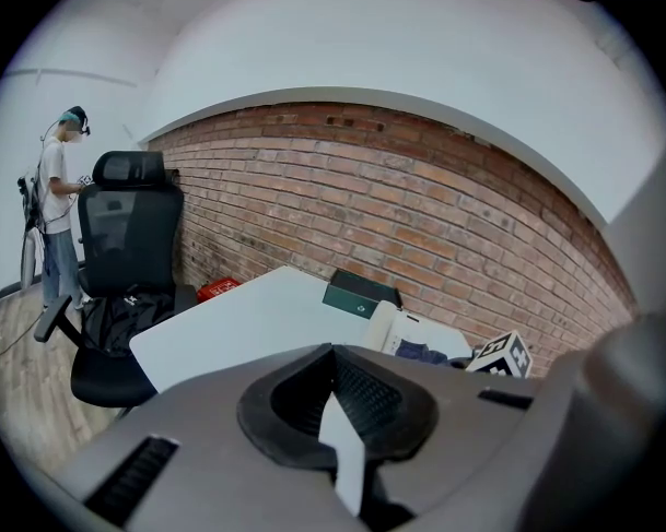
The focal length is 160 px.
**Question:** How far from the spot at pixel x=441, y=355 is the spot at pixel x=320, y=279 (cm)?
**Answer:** 51.5

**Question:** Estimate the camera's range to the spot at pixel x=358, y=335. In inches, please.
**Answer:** 17.0

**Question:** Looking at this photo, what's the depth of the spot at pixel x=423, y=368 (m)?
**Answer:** 0.073

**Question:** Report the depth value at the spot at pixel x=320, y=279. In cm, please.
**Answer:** 69.2

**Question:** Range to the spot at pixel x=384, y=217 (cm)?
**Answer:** 56.0

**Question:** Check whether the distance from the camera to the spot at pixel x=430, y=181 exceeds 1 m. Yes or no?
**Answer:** no

